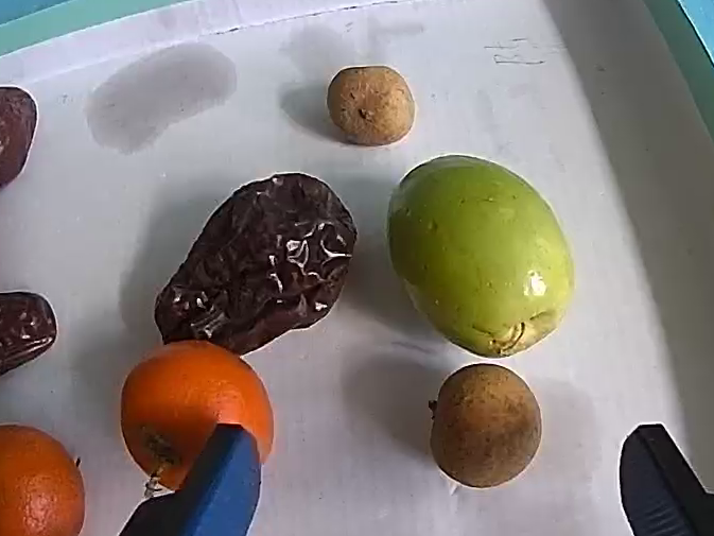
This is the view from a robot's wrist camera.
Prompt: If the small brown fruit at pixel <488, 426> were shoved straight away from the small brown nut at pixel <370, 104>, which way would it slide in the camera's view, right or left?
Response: right

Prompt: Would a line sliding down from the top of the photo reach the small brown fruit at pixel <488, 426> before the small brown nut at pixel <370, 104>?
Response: no

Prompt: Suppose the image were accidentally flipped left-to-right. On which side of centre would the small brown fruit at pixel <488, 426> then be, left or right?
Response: left

